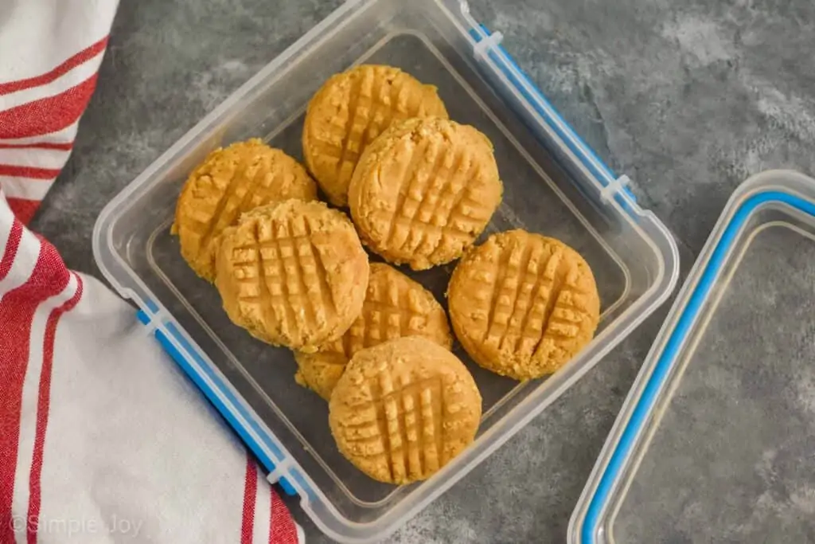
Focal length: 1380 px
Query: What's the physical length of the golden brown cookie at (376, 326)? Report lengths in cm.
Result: 6.5
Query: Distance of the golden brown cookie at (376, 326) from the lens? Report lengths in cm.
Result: 56.3
